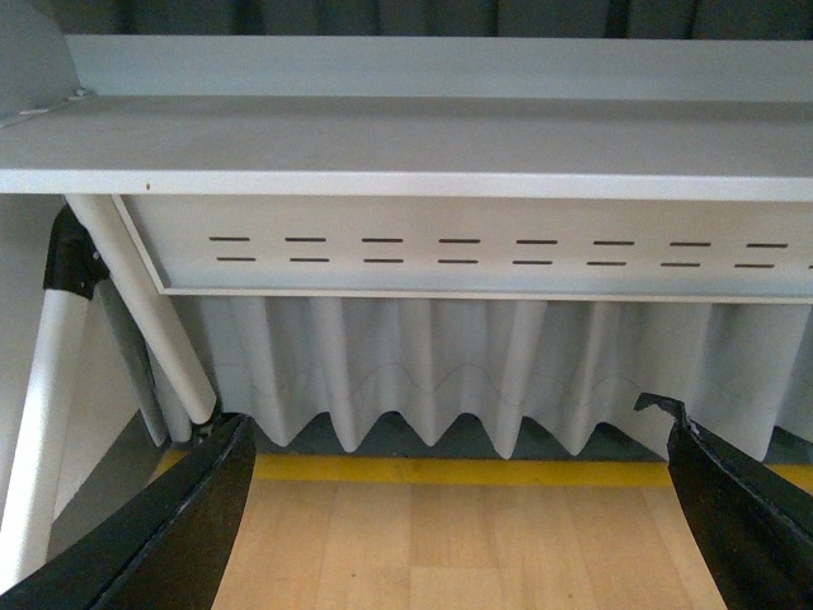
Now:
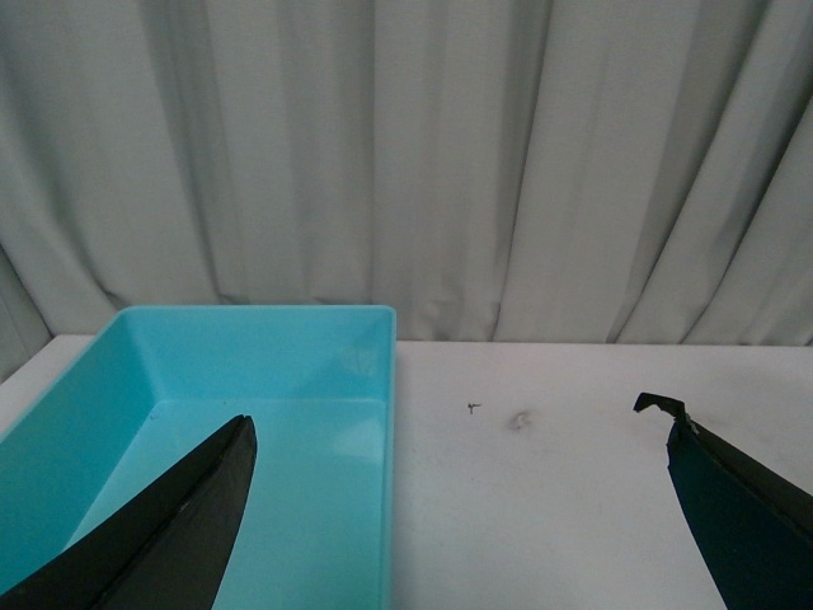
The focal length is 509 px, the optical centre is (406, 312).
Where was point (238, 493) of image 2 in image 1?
on the gripper
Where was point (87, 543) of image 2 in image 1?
on the gripper
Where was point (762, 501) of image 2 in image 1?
on the gripper
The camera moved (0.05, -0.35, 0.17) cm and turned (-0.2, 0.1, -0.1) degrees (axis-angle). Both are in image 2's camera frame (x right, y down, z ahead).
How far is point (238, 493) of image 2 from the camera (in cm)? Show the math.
Same point in image 1: it moves with the camera, so can't triangulate
Estimated depth ≈ 9.1 cm
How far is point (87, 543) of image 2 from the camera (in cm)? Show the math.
Same point in image 1: it moves with the camera, so can't triangulate
Estimated depth ≈ 6.6 cm
